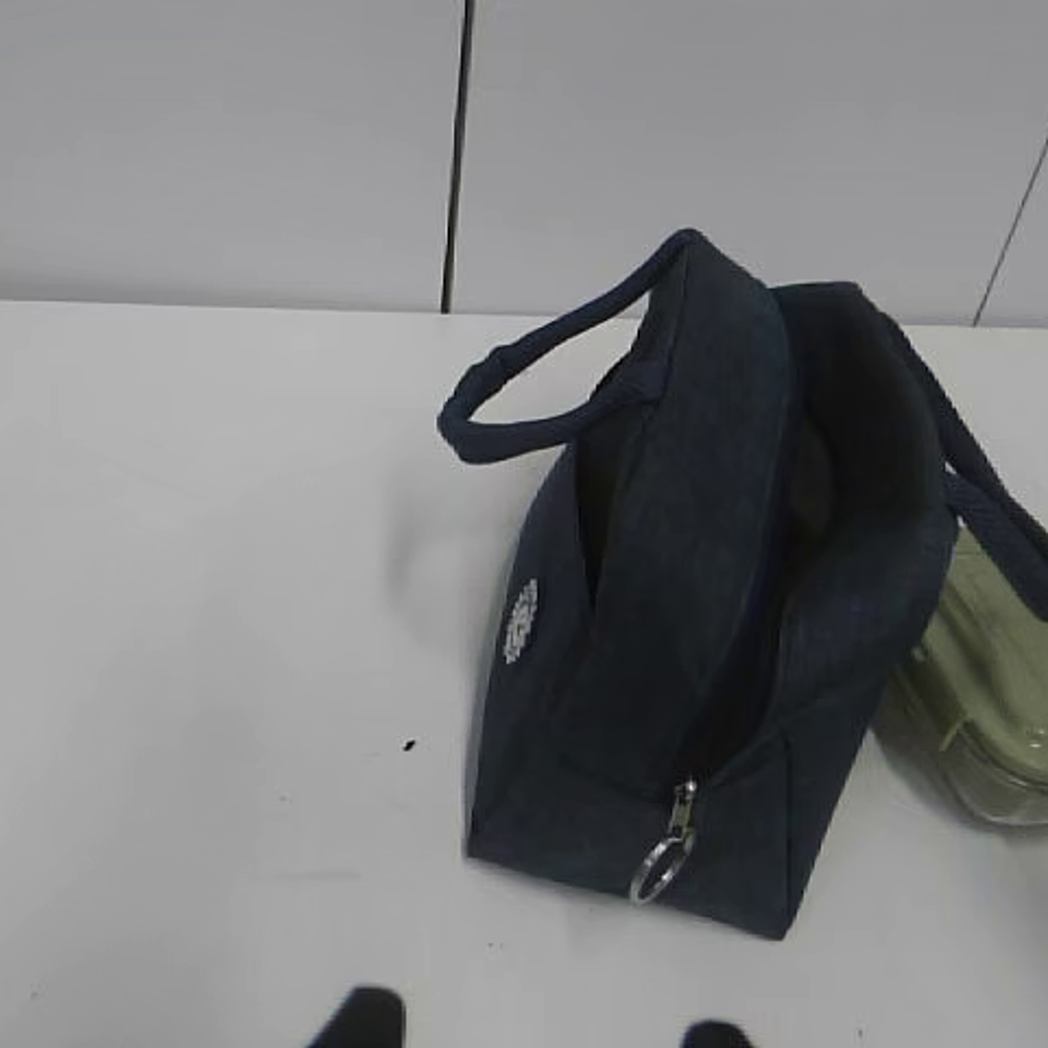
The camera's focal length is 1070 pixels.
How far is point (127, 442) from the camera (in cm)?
60.1
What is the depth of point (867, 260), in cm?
77.9
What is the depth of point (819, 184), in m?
0.73
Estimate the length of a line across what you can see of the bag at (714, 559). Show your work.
Real size ≈ 22.8 cm
Endpoints: (471, 813), (913, 353)
Size in the image = √((913 − 471)² + (813 − 353)²) = 638 px
